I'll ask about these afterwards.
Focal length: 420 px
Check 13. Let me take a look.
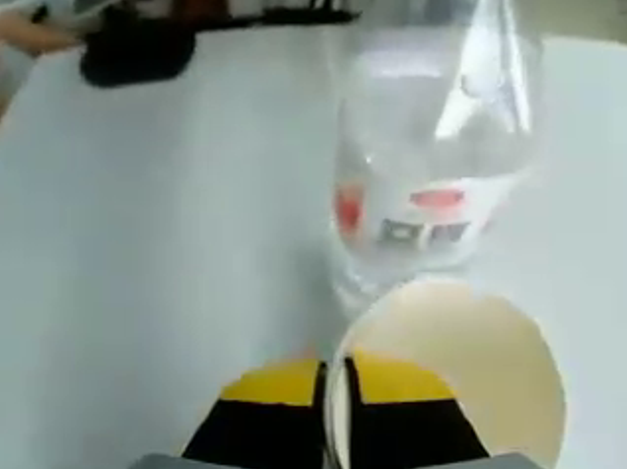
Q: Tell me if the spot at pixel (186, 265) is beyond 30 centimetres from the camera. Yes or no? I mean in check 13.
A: No
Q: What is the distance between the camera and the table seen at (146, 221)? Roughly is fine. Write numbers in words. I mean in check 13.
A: Twenty-two centimetres
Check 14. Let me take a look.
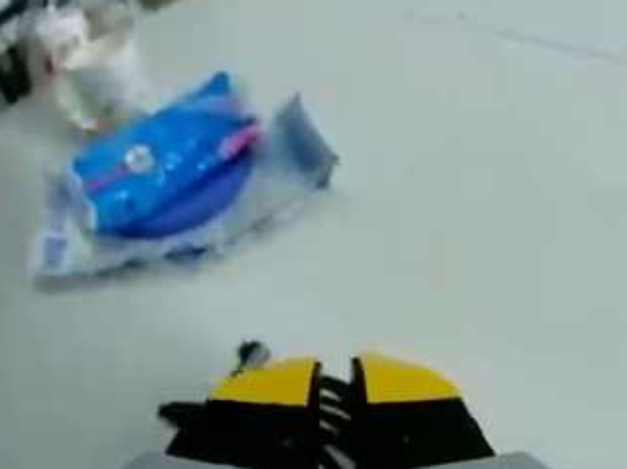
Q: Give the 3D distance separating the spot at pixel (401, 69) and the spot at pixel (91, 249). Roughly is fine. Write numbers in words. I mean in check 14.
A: Twenty-eight centimetres
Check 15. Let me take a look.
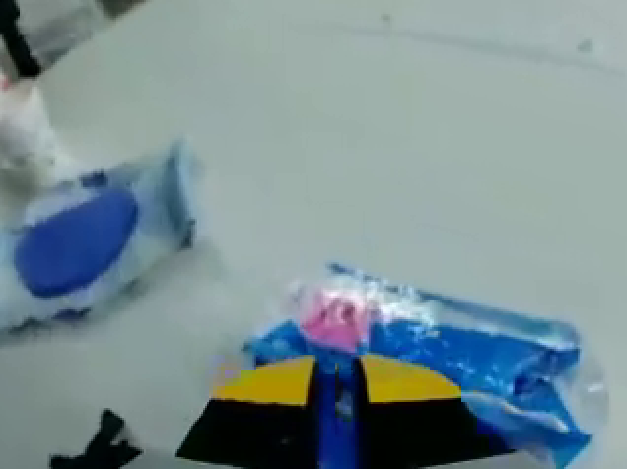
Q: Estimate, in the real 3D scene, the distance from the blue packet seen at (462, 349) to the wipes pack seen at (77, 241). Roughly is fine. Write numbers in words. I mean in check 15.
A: Twenty-four centimetres
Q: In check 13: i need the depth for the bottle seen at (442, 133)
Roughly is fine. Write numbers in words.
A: Nine centimetres
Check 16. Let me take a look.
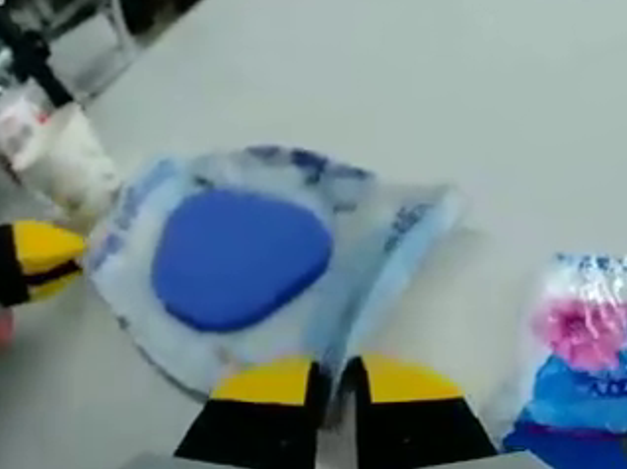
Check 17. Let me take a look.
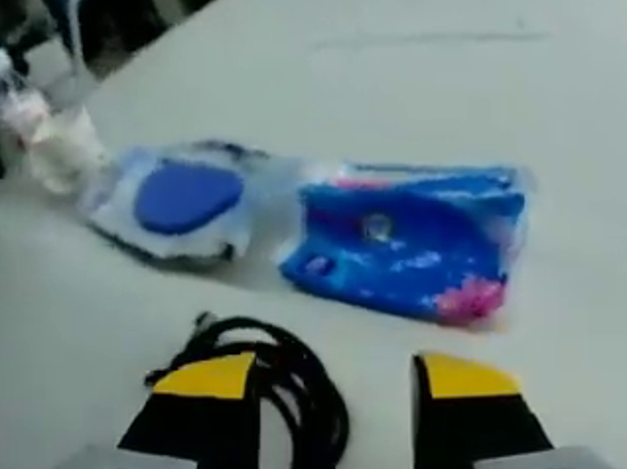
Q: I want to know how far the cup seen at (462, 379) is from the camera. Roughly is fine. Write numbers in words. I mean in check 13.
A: Eleven centimetres
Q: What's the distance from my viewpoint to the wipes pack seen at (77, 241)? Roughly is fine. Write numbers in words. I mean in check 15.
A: Twenty-five centimetres
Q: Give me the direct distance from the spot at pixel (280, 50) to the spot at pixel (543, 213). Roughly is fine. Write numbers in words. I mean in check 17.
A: Forty-one centimetres
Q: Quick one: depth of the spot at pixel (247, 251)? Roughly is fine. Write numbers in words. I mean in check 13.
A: Twenty-one centimetres
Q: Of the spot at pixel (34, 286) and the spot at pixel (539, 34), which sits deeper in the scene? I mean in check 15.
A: The spot at pixel (539, 34)
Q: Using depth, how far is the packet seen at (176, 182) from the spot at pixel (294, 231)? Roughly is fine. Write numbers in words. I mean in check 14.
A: Nine centimetres
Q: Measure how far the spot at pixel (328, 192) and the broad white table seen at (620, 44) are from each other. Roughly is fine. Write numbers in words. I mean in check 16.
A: Nineteen centimetres
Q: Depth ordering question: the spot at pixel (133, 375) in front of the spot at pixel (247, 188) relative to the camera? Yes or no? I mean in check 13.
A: Yes
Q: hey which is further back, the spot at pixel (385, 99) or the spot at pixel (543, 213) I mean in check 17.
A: The spot at pixel (385, 99)
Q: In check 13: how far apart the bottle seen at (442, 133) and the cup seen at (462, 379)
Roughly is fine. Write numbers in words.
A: Seven centimetres
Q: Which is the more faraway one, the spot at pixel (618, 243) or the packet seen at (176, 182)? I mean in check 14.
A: The packet seen at (176, 182)
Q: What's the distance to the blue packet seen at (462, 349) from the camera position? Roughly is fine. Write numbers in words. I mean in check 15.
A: Sixteen centimetres
